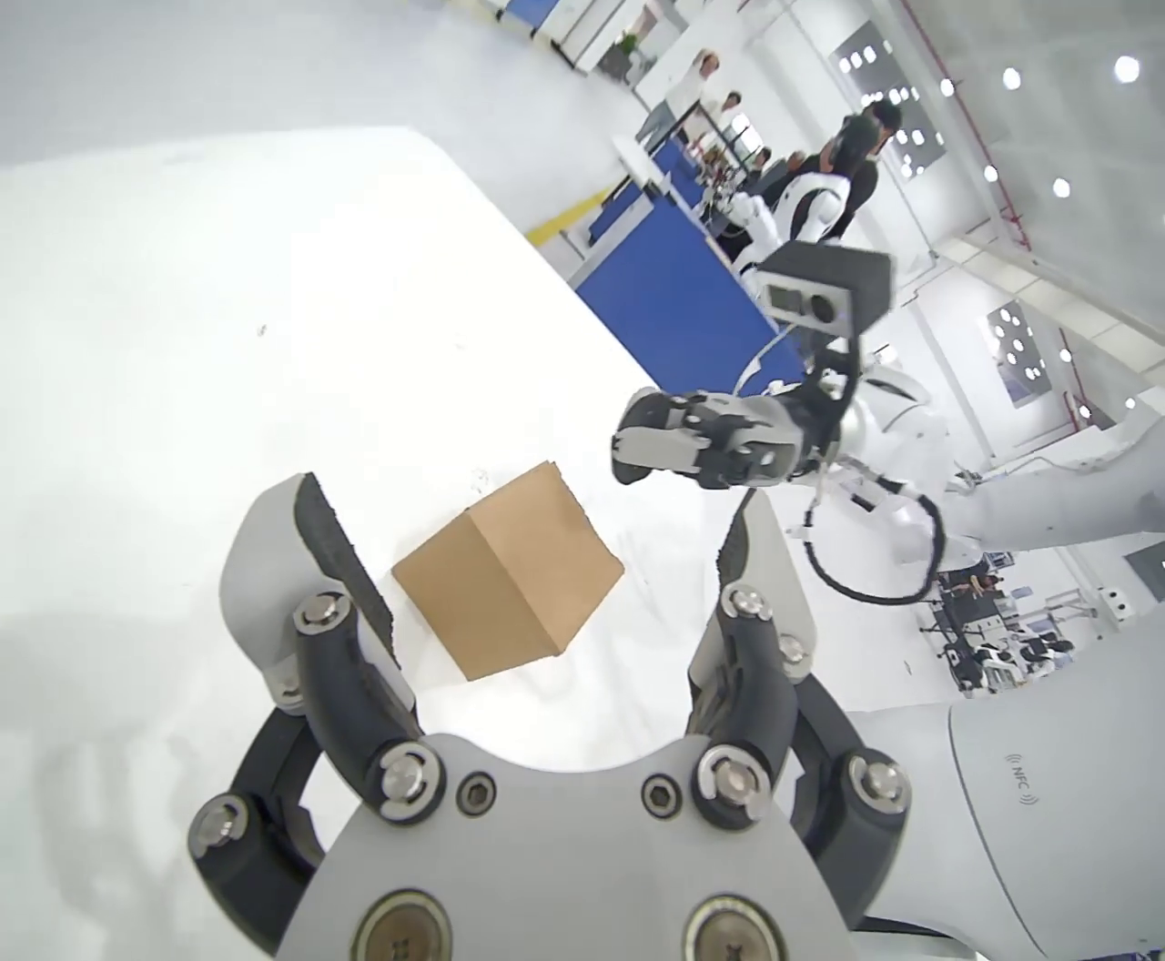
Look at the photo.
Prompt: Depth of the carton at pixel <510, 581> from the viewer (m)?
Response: 0.205m

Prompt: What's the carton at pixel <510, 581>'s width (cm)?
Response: 10.7cm

